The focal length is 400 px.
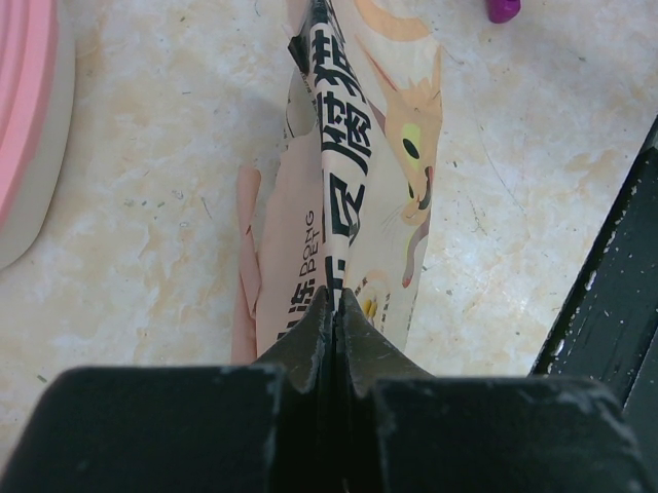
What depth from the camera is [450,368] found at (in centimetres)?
30.8

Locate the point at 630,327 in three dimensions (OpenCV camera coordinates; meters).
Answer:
(0.240, 0.065, 0.321)

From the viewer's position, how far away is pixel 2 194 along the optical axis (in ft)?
0.752

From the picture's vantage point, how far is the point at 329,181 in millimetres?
130

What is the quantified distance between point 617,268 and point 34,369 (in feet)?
1.512

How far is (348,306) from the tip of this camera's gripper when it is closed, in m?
0.027

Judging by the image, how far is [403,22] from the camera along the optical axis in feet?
0.692

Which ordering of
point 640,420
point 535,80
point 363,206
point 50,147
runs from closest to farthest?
point 363,206 < point 50,147 < point 640,420 < point 535,80

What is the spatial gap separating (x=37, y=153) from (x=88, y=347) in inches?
5.51

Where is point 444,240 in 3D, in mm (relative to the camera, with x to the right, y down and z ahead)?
(90, -5, 328)

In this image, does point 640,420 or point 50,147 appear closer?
point 50,147

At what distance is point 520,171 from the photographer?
1.135 ft

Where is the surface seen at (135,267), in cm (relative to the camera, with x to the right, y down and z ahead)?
(-15.3, 1.6, 30.6)

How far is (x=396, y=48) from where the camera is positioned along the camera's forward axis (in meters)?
0.210

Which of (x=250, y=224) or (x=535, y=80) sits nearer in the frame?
(x=250, y=224)

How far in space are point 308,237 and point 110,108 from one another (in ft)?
0.870

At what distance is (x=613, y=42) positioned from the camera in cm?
38.0

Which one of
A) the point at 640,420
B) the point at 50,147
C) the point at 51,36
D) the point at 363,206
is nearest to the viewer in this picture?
the point at 363,206

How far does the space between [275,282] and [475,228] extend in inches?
8.09

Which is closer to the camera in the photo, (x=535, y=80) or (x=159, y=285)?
(x=159, y=285)

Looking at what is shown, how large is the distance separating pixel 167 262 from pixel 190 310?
0.138ft

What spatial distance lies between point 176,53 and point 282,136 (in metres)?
0.120

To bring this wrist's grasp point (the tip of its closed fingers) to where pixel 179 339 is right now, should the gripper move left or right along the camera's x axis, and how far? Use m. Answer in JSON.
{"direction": "left", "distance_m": 0.116}

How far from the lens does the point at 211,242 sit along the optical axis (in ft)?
1.031

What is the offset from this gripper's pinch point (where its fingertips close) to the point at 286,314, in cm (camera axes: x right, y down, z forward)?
(-2.2, 1.1, 2.8)

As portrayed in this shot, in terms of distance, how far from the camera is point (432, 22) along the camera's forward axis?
370 mm

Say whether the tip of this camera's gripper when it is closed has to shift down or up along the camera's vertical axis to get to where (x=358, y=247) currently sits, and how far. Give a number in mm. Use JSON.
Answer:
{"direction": "up", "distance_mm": 19}
